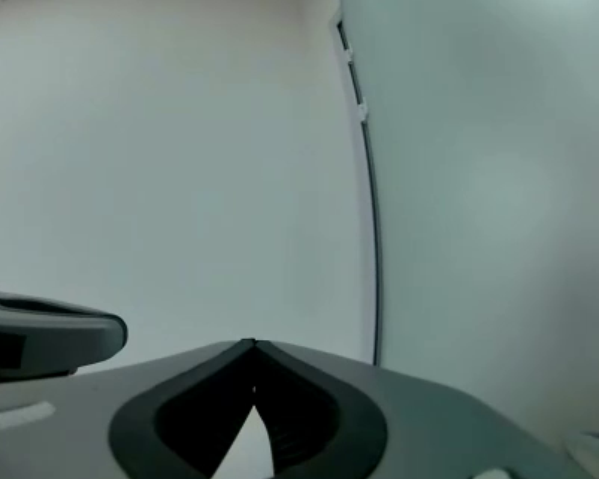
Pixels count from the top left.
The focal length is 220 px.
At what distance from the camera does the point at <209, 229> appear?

Approximately 27.8 in.

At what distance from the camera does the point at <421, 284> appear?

Approximately 23.7 in.

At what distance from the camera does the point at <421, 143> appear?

Approximately 23.7 in.

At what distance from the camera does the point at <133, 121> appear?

Approximately 24.2 in.

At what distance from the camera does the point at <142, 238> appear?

Approximately 23.8 in.

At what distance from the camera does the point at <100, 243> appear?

Approximately 21.2 in.

